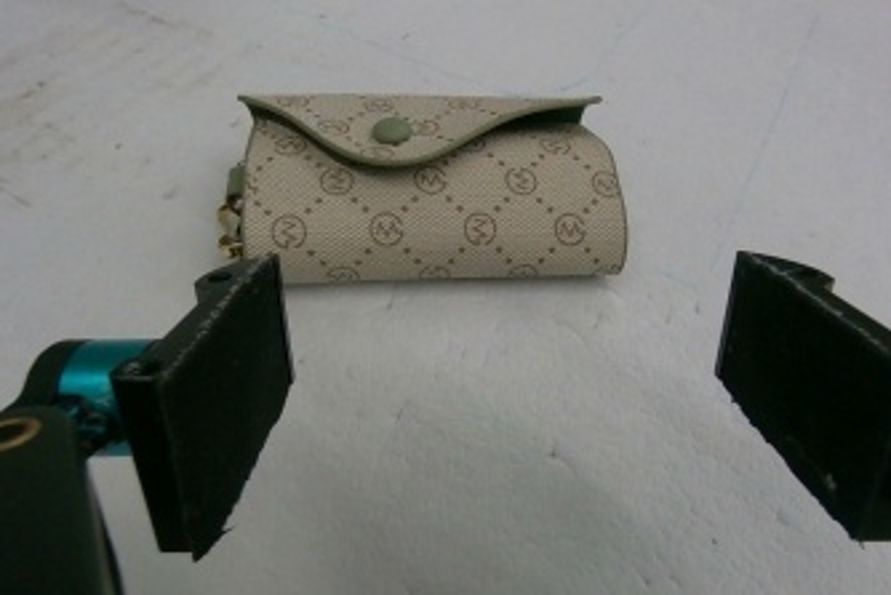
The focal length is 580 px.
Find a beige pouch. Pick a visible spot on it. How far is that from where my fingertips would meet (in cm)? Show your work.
Where the fingertips would meet: pixel (503, 353), depth ≈ 11.2 cm
Beige pouch: pixel (406, 188), depth ≈ 14.9 cm
Forward = object depth - fingertip depth = 14.9 - 11.2 = 3.7 cm
Right of the fingertips ≈ -2.2 cm
Down from the fingertips ≈ -4.0 cm
Straight-line distance = sqrt(forward^2 + right^2 + down^2) = sqrt(3.7^2 + (-2.2)^2 + (-4.0)^2) = 5.9 cm
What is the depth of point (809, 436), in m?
0.083
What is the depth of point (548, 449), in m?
0.135
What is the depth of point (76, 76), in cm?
21.0
